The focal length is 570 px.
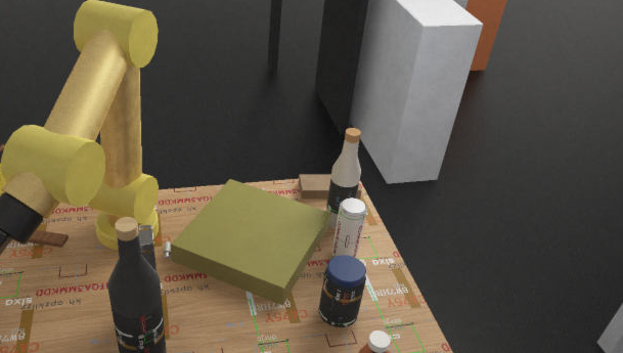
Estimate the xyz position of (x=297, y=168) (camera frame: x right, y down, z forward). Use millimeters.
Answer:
(-66, -36, 2577)

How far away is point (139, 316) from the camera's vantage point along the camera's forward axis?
81.2 cm

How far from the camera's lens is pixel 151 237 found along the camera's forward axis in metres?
0.89

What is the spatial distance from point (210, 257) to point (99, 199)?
0.24 m

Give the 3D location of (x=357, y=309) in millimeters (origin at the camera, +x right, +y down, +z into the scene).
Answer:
(82, 237, 1014)

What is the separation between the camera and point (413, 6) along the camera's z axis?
226.7 centimetres

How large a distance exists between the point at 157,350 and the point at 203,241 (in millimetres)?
268

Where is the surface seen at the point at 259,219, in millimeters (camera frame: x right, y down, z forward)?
(-109, 90, 1174)

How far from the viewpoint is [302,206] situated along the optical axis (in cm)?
122.4

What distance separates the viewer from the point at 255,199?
4.024 ft

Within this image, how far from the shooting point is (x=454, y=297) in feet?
6.70

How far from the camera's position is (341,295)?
0.97 metres

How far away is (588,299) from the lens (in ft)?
6.91

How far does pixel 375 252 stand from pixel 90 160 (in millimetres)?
638

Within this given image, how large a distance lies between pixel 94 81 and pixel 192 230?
388 mm

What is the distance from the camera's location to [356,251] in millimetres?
1152

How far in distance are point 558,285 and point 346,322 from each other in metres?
1.41
